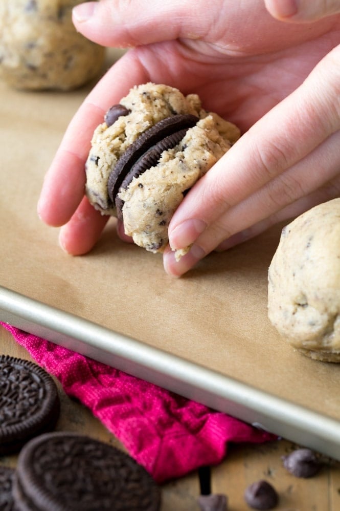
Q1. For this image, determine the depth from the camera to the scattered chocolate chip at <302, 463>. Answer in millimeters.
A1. Maybe 294 millimeters.

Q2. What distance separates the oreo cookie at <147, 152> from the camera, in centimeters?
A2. I'd estimate 34.6 centimeters.

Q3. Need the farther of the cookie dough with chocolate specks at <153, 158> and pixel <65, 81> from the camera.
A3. Pixel <65, 81>, by depth.

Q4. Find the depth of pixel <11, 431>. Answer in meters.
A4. 0.293 meters, roughly.

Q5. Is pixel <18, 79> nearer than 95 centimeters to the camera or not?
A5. yes

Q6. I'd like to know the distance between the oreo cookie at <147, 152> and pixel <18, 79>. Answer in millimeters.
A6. Straight line: 164 millimeters.

